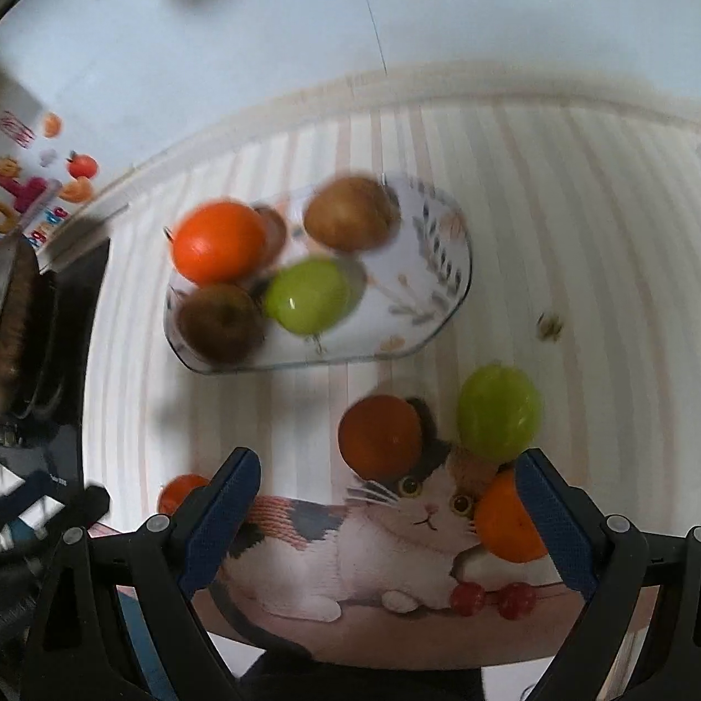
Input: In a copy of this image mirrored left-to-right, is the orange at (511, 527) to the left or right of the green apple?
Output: left
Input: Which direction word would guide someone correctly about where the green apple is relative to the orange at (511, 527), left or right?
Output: left
